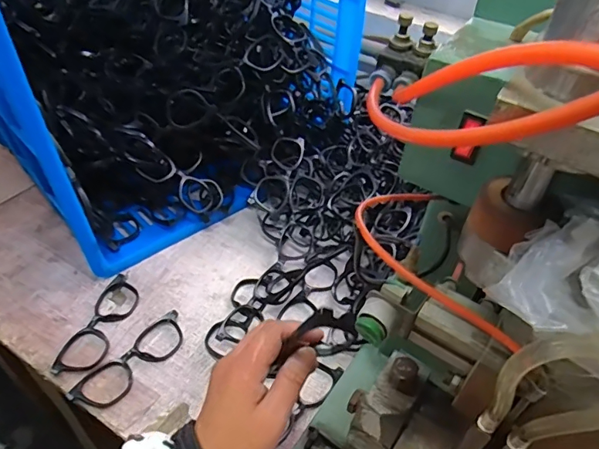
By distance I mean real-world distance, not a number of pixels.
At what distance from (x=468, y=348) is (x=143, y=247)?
50.3cm

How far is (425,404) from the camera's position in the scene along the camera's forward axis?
12.54 inches

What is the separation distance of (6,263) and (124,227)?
0.504 feet

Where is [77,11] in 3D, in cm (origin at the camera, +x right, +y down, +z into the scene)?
(-29.6, -28.4, 61.3)

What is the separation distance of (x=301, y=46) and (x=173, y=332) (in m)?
0.449

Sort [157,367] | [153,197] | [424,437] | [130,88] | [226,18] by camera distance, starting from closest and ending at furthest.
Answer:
[424,437]
[157,367]
[130,88]
[226,18]
[153,197]

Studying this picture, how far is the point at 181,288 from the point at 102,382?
14.8cm

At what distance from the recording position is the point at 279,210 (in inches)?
26.45

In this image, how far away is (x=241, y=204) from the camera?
713mm

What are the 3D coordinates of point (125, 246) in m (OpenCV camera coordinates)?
(-0.237, 0.030, 0.626)

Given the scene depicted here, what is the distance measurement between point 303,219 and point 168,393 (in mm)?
294

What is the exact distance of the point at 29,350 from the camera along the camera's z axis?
1.735ft

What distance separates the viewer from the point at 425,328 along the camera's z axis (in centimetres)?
25.6

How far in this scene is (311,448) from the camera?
42.6 cm

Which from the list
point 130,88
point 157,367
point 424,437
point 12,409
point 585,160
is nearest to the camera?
point 585,160

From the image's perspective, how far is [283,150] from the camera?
0.710 meters

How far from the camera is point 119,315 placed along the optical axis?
0.568 metres

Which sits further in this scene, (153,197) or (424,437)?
(153,197)

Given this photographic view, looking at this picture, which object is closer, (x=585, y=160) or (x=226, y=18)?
(x=585, y=160)

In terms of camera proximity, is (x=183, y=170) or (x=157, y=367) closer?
(x=157, y=367)

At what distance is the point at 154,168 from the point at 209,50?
183 mm

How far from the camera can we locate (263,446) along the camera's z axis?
298mm

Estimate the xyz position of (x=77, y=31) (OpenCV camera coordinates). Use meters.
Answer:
(-0.297, -0.259, 0.615)
